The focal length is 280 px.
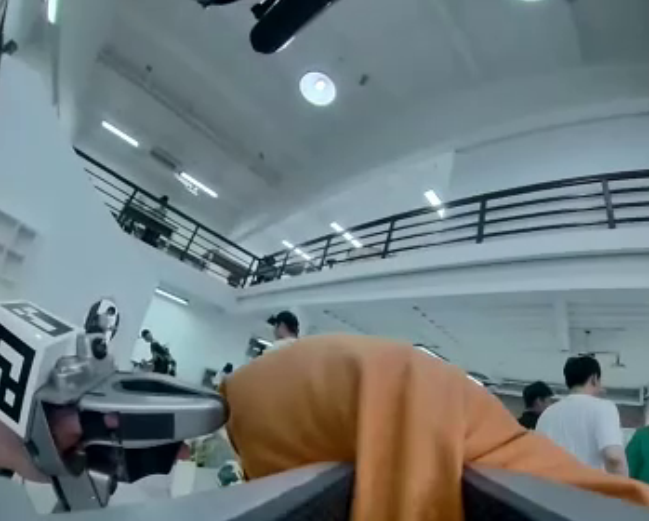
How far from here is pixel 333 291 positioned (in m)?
3.751

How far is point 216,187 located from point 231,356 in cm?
471.2

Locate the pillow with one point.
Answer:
(374,460)

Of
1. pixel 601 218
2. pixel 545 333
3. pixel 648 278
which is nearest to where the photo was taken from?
pixel 648 278

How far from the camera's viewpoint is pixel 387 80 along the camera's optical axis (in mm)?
4342

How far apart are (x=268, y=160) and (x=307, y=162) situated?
3.265 ft

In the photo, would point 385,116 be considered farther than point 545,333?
Yes

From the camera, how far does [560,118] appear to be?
267.9 centimetres

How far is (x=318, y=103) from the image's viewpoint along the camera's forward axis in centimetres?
411.4

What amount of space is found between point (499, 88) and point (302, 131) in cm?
370.5

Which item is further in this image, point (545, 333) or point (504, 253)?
point (545, 333)

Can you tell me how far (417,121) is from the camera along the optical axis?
14.631 feet

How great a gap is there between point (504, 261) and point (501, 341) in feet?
7.471

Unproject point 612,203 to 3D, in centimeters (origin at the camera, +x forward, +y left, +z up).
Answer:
(175.6, -253.6, 69.9)

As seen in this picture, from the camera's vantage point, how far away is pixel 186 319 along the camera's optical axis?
661.0 cm

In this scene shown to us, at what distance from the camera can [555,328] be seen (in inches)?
104.41

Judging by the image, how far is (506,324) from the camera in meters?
3.078

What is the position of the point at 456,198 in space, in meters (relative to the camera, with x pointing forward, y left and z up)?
(3.387, -1.642, 0.865)
